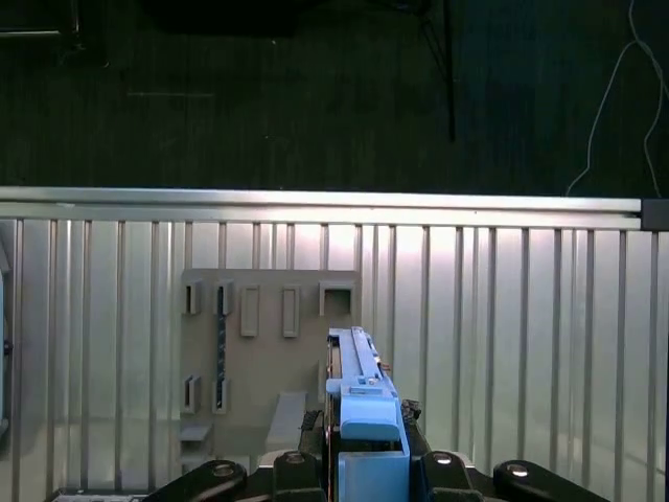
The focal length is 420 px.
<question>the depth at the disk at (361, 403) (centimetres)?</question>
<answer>14</answer>
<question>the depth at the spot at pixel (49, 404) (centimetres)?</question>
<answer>48</answer>
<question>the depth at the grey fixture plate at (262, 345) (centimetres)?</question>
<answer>47</answer>
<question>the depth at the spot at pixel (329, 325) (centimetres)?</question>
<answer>48</answer>
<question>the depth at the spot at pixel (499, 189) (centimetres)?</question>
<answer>132</answer>
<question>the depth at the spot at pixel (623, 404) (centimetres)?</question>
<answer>49</answer>
